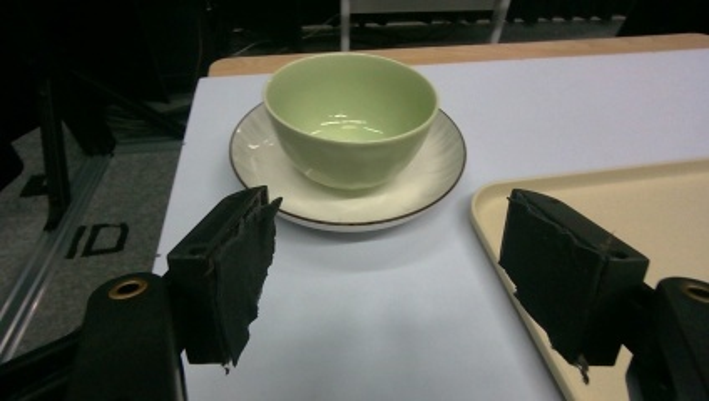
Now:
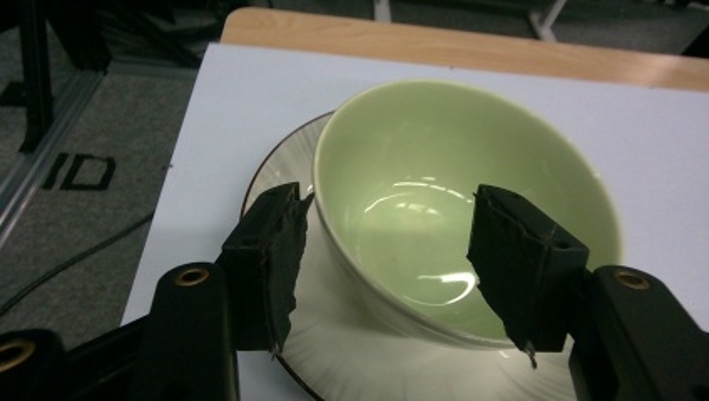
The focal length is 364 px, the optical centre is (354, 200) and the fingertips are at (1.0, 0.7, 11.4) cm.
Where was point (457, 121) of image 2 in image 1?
[361, 76]
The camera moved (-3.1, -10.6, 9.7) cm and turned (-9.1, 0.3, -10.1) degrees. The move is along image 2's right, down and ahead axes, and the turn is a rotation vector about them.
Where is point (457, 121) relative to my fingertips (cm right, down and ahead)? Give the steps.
In image 1: (361, 76)
Lens distortion: small
Corrected for the turn = (361, 76) rotated by (9.1, -0.3, 10.1) degrees = (388, 11)
Shift in y = 11 - 121 = -110 px
Pixels from centre = 11 - 200 = -189 px
Depth = (focal length × move down - pixels from centre × move ahead) / shift = (364 × (-10.6) - (-189) × 9.7) / (-110) = (-3858.4 - (-1833.3)) / (-110) = -2025.1 / (-110) = 18.4 cm
Right of the camera = (x - centre x) × depth / focal length = (457 - 354) × 18.4 / 364 = 5.2 cm
Down from the camera = (y - centre y) × depth / focal length = (121 - 200) × 18.4 / 364 = -4.0 cm
From the fingertips = (right, down, depth) - fingertips = (5.2, -4.0, 18.4) - (1.0, 0.7, 11.4) = (4.2, -4.7, 7.0) cm
If I closed now, would that point be between the fingertips? no
